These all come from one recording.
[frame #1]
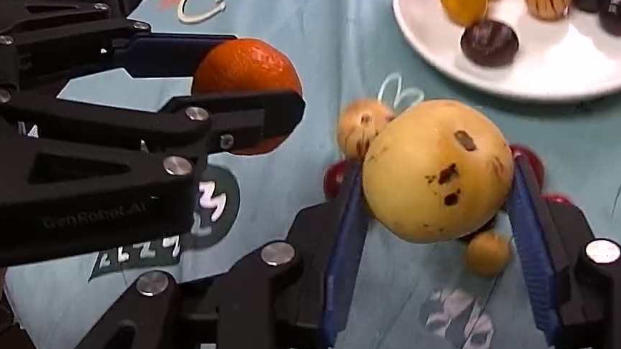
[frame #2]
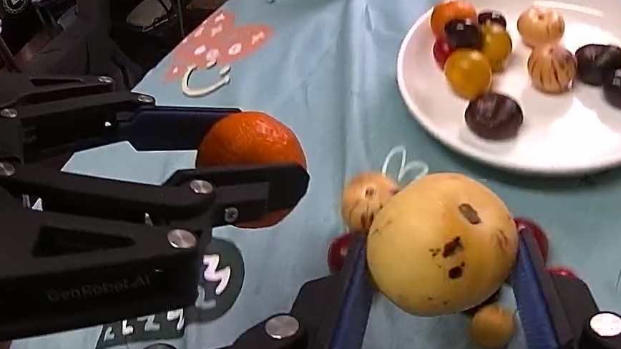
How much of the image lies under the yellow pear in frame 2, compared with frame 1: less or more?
Less

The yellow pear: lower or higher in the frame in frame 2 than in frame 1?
Lower

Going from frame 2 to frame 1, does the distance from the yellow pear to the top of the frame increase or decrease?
Decrease

